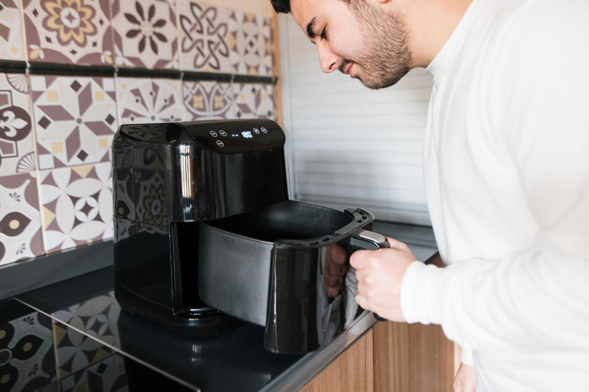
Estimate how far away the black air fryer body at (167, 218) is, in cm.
70.7
